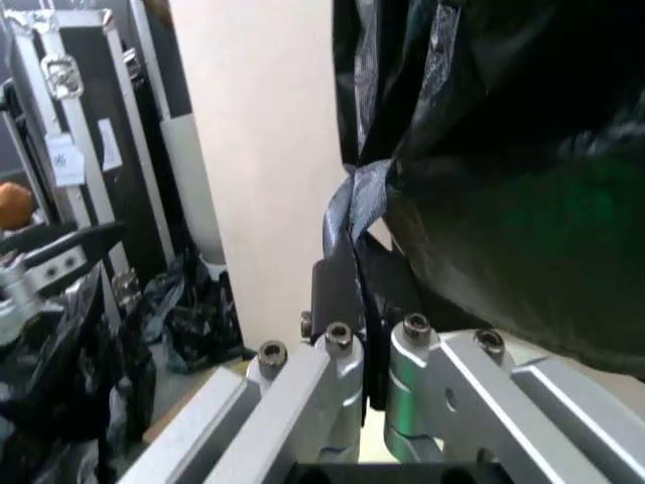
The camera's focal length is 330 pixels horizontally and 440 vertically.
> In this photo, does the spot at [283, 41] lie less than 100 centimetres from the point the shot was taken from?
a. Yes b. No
a
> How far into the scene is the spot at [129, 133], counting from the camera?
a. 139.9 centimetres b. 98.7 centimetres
b
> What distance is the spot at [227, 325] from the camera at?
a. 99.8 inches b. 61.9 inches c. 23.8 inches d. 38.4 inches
d
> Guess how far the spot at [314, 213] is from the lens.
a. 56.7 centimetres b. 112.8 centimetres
a
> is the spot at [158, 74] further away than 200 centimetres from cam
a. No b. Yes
a
